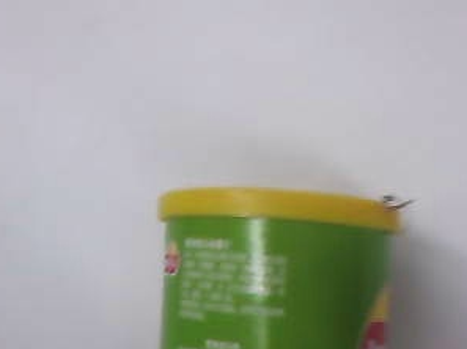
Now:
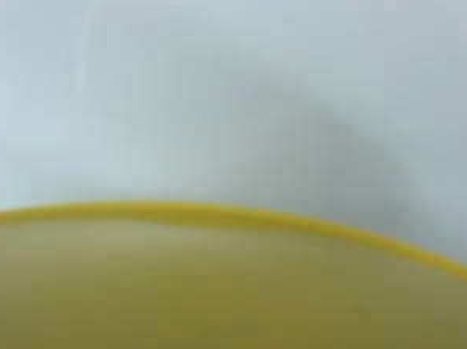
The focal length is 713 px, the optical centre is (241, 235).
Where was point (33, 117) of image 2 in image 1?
[240, 147]
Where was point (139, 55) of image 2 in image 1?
[291, 117]
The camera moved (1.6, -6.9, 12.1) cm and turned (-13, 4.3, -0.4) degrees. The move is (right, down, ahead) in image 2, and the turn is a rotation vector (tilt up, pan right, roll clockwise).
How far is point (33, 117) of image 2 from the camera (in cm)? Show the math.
In image 1: (240, 147)
Lens distortion: small
With the camera's turn undone = (240, 147) rotated by (13, -4.3, 0.4) degrees = (186, -26)
Parallax in x = 186 - 33 = 153 px
Pixels from centre = 186 - 241 = -55 px
Depth = (focal length * move right - pixels from centre * move ahead) / parallax = (713 * 1.6 - (-55) * 12.1) / 153 = (1140.8 - (-665.5)) / 153 = 1806.3 / 153 = 11.8 cm
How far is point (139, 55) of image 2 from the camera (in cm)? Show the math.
In image 1: (291, 117)
Lens distortion: small
With the camera's turn undone = (291, 117) rotated by (13, -4.3, 0.4) degrees = (240, -58)
Parallax in y = -58 - 55 = -113 px
Pixels from centre = -58 - 235 = -293 px
Depth = (focal length * move down - pixels from centre * move ahead) / parallax = (713 * (-6.9) - (-293) * 12.1) / (-113) = (-4919.7 - (-3545.3)) / (-113) = -1374.4 / (-113) = 12.2 cm
